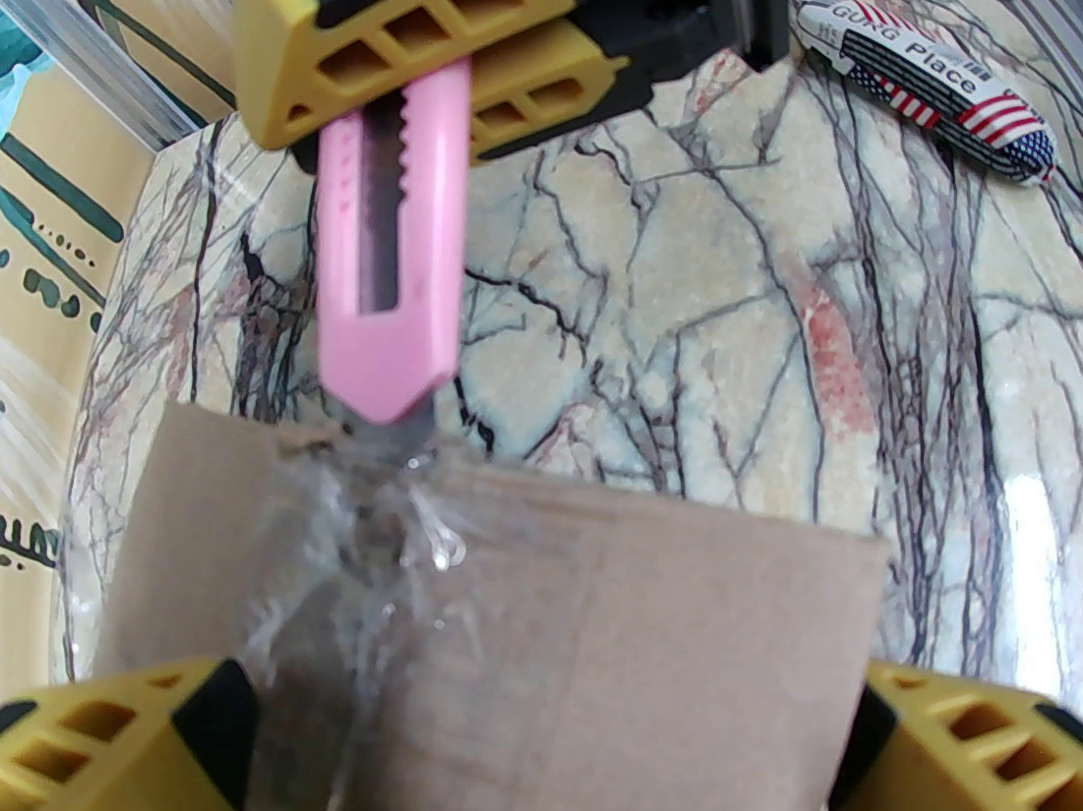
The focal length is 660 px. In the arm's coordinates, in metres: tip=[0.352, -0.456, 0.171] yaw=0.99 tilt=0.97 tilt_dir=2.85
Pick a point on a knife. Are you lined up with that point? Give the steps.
Knife: at (386, 273)
Where the gripper would land if it went straight down: (502, 684)
Gap right in the image ≈ -0.011 m
Gap up in the image ≈ 0.062 m
Image right, in the arm's axes = (cos(yaw), sin(yaw)) = (cos(0.99), sin(0.99)) = (0.549, 0.836)
Image up, in the arm's axes = (-sin(yaw), cos(yaw)) = (-0.836, 0.549)
Move = gap right × image right + gap up × image up = -0.011 × (0.549, 0.836) + 0.062 × (-0.836, 0.549) = (-0.058, 0.025) m
Goal = tip + move = (0.352, -0.456) + (-0.058, 0.025) = (0.294, -0.431) m
Distance to move = √((-0.058)² + 0.025²) = 0.063 m
Lined up (within 0.02 m)? 0.063 ≥ 0.02, so no
